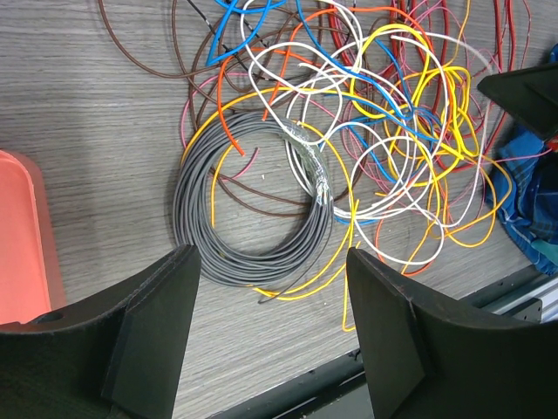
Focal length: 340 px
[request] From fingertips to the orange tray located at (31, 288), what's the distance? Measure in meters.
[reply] 0.137
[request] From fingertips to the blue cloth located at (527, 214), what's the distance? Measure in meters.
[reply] 0.404
